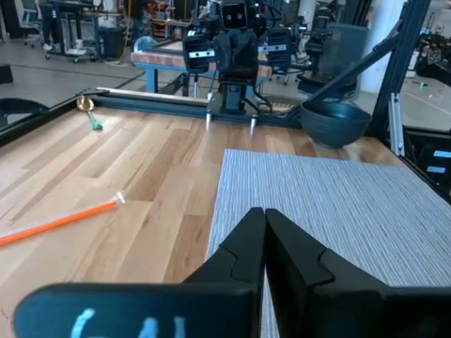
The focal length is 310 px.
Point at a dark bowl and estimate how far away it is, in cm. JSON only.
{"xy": [335, 121], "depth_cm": 60.2}
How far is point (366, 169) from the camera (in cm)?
57.4
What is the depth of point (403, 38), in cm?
65.5
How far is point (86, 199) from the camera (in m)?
0.390
